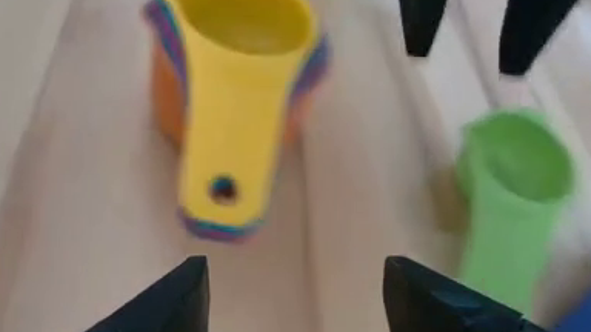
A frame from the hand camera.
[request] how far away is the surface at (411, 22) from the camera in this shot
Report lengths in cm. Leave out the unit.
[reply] 18.4
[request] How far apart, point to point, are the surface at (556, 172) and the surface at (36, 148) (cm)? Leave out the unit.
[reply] 26.6
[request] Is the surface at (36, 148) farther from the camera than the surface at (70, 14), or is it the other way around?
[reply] surface at (70, 14)
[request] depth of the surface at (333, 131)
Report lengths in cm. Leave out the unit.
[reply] 29.1
